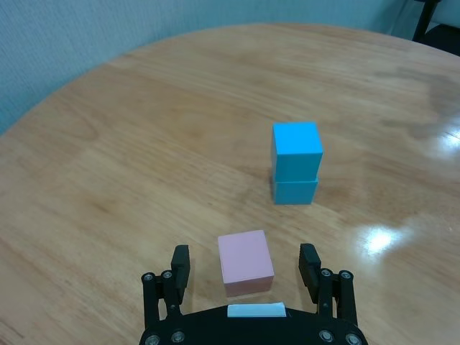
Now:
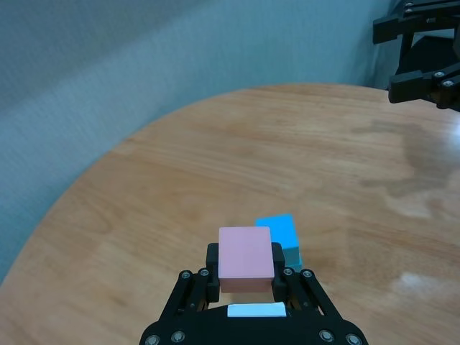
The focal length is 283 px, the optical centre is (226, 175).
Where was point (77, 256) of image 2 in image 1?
[56, 159]
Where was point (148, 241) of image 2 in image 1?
[140, 152]
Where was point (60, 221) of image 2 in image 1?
[39, 124]
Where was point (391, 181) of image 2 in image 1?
[413, 124]
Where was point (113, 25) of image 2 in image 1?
out of view
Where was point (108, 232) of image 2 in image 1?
[94, 139]
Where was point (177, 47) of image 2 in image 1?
out of view
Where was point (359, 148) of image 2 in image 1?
[382, 90]
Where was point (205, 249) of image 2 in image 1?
[204, 166]
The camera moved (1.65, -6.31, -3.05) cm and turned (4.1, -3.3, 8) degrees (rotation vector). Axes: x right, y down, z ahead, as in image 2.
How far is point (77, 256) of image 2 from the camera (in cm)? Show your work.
Match in image 1: (56, 159)
Lens distortion: small
With the camera's turn undone = (56, 159) rotated by (-4.1, 3.3, -8) degrees = (78, 201)
Parallax in y = 201 - 256 = -55 px
Pixels from centre = 201 - 175 = 26 px
Depth = (focal length * move down - pixels from centre * move ahead) / parallax = (283 * (-6.31) - 26 * (-3.05)) / (-55) = (-1785.73 - (-79.3)) / (-55) = -1706.43 / (-55) = 31.0 cm
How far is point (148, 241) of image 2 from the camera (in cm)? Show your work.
Match in image 1: (140, 152)
Lens distortion: small
With the camera's turn undone = (140, 152) rotated by (-4.1, 3.3, -8) degrees = (157, 183)
Parallax in y = 183 - 241 = -58 px
Pixels from centre = 183 - 175 = 8 px
Depth = (focal length * move down - pixels from centre * move ahead) / parallax = (283 * (-6.31) - 8 * (-3.05)) / (-58) = (-1785.73 - (-24.4)) / (-58) = -1761.33 / (-58) = 30.4 cm
